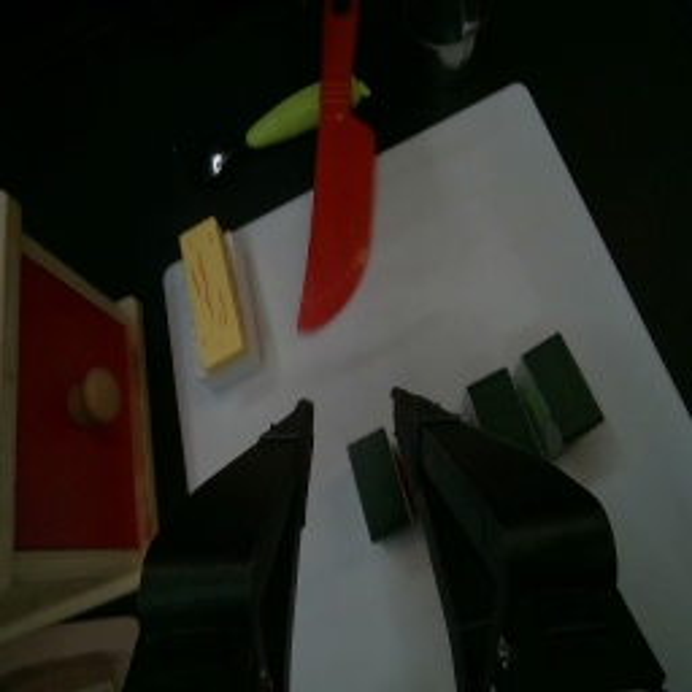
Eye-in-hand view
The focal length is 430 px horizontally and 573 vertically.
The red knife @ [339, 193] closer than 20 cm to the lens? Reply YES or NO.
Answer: NO
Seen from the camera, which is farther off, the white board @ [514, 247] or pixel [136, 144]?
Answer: pixel [136, 144]
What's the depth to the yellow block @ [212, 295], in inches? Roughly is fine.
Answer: 11 in
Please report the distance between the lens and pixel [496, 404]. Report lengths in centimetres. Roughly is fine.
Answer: 21 cm
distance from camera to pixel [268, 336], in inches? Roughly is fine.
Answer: 12 in
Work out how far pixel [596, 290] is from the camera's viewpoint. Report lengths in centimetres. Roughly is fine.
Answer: 26 cm
